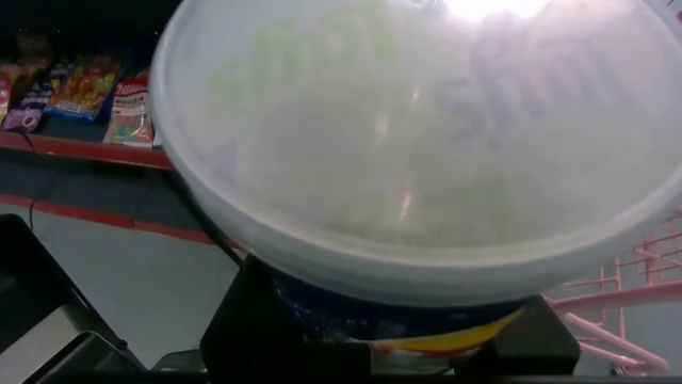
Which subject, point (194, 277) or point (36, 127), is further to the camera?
point (194, 277)

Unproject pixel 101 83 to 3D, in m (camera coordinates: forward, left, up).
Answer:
(0.835, 0.571, 0.264)

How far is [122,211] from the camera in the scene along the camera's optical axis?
1.20m

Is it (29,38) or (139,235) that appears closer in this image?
(29,38)

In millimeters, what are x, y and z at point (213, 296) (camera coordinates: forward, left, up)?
(1123, 404, -329)

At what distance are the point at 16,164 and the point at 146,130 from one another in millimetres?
1059

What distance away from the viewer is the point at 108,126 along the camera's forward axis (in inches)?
31.52

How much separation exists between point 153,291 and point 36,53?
778 mm

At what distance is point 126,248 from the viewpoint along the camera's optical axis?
4.095ft

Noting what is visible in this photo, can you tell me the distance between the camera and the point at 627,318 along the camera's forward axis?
0.94 metres

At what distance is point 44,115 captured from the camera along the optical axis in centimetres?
85.1

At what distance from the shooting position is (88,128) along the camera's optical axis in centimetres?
81.2

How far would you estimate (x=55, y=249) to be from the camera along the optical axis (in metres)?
1.30

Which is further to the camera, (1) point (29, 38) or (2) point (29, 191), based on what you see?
(2) point (29, 191)

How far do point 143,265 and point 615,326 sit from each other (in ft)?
4.68

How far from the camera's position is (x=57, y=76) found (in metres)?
0.91

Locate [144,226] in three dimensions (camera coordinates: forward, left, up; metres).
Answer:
(1.170, 0.654, -0.111)

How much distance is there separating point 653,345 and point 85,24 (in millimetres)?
1667

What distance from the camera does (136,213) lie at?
1180 mm

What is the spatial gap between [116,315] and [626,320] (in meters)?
1.53

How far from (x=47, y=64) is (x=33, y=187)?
609mm
